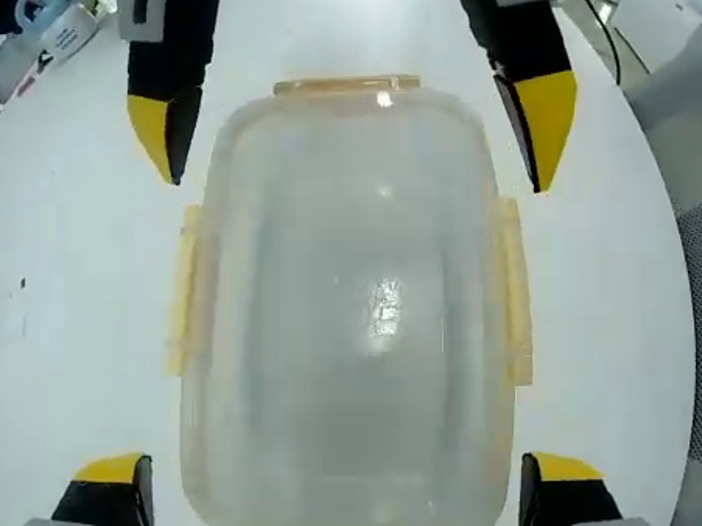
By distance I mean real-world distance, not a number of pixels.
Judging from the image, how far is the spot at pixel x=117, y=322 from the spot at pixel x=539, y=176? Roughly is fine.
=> 25 cm
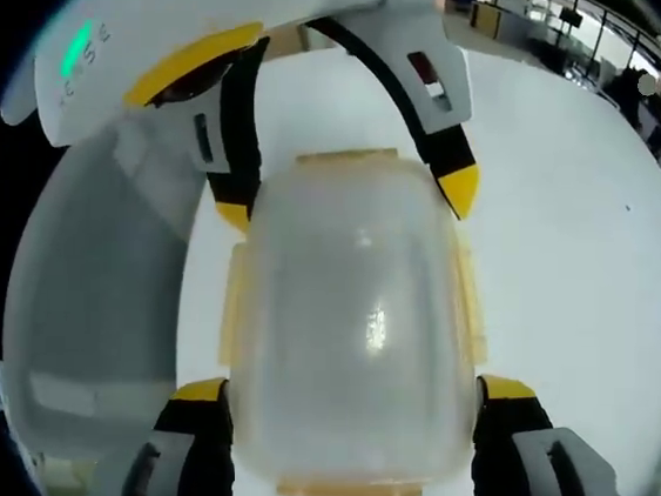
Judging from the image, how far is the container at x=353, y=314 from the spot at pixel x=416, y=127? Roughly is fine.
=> 7 cm
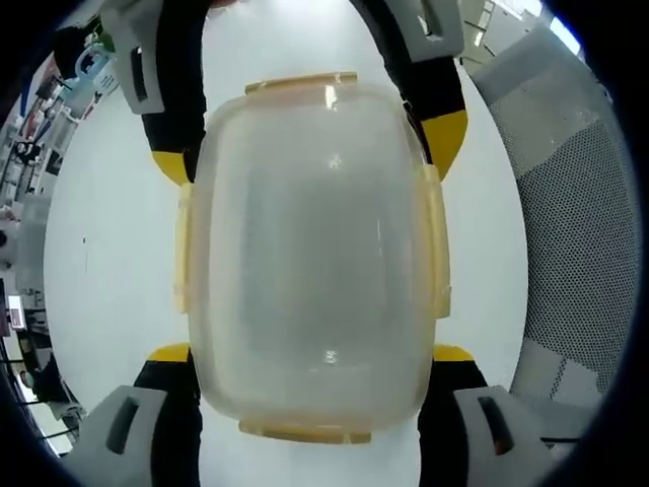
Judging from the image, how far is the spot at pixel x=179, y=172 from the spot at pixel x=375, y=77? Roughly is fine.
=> 20 cm
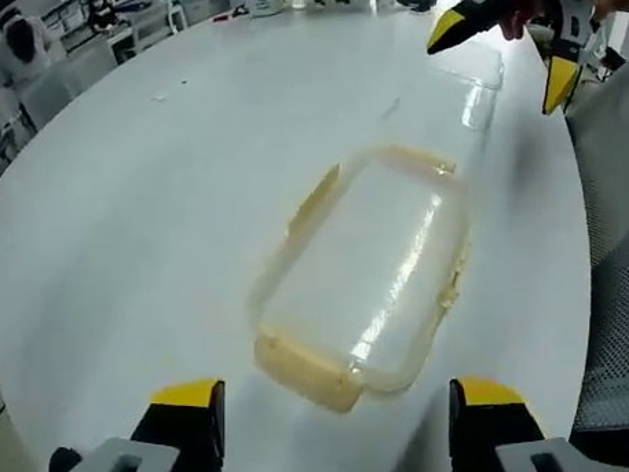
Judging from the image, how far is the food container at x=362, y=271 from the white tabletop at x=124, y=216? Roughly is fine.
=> 23 cm
